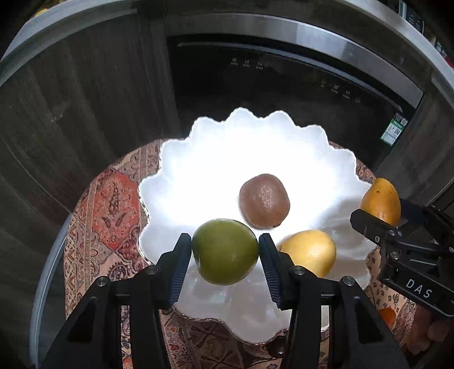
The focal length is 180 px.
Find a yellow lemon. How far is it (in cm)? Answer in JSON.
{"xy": [308, 253], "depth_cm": 14.7}
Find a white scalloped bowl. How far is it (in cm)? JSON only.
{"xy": [182, 159], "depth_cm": 21.3}
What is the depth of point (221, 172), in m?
0.240
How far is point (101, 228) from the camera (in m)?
0.212
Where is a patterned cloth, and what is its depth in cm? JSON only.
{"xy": [111, 204], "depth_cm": 23.4}
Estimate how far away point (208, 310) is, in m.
0.124
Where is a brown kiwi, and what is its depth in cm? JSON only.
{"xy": [264, 201], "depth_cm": 18.4}
